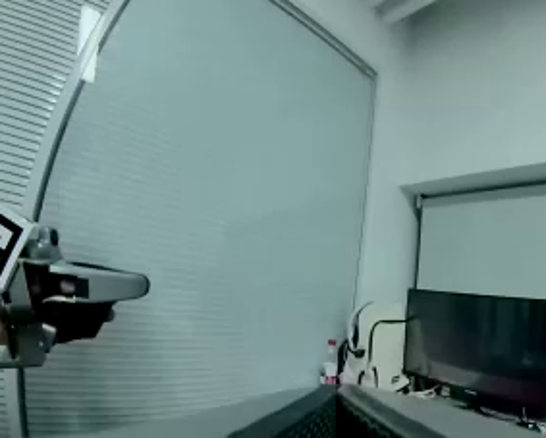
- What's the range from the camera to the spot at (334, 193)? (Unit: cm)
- 123.2 centimeters
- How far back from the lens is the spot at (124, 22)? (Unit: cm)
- 82.6 centimeters
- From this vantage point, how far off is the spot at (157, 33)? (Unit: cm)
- 88.4 centimeters
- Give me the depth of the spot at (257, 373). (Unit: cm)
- 95.1 centimeters
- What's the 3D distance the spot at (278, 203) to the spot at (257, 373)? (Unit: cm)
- 61.1 centimeters
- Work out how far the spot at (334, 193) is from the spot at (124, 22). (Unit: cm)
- 99.3 centimeters
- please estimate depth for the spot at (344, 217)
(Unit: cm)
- 125.0 centimeters
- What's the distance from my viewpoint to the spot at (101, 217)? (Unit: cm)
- 77.2 centimeters
